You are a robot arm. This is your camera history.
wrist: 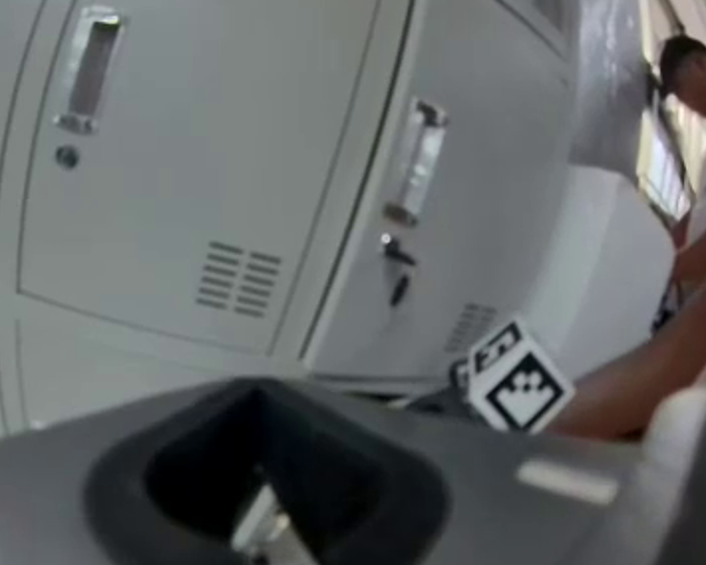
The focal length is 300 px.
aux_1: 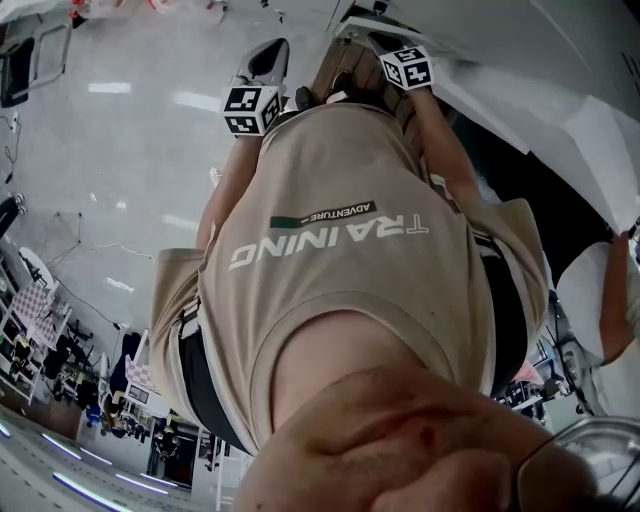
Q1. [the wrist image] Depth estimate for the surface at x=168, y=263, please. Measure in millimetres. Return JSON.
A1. {"estimate_mm": 222}

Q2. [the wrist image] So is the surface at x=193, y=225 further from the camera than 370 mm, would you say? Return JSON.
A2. {"estimate": false}

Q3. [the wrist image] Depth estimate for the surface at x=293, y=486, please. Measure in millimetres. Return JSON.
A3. {"estimate_mm": 89}

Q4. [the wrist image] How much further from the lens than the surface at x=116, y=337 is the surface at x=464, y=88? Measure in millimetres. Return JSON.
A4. {"estimate_mm": 46}

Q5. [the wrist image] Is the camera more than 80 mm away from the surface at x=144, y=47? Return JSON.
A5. {"estimate": true}

